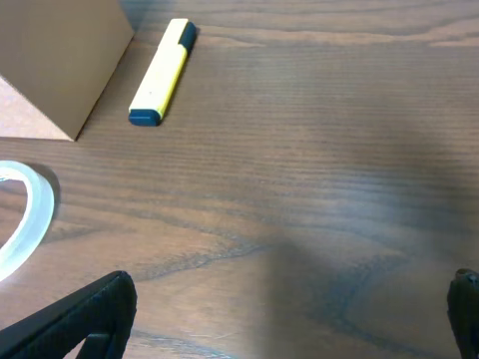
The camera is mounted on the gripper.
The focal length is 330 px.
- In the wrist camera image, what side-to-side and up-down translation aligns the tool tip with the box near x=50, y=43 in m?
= left 0.158 and up 0.064
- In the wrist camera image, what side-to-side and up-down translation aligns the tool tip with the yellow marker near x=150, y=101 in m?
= left 0.108 and up 0.022
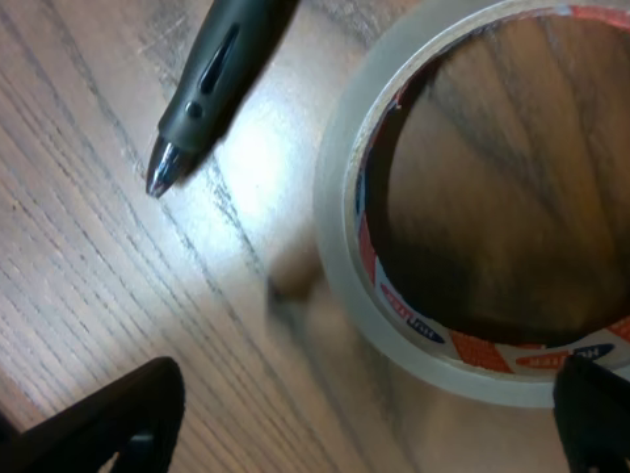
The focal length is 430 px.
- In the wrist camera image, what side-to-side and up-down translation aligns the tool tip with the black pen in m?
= left 0.026 and up 0.073
